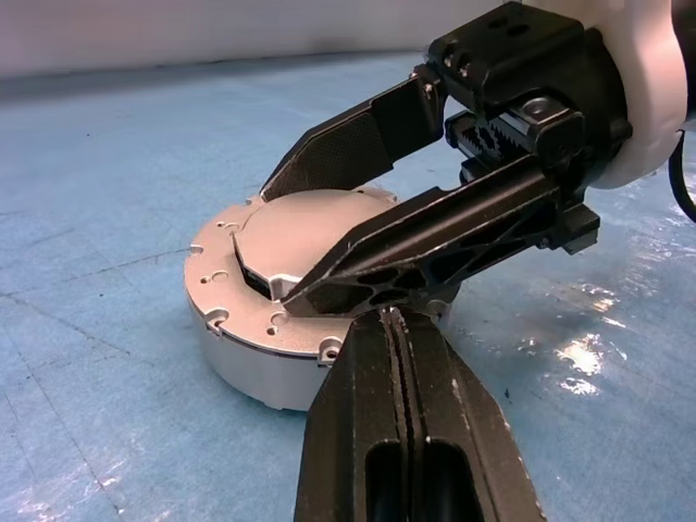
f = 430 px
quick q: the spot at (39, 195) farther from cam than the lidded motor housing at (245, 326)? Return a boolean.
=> True
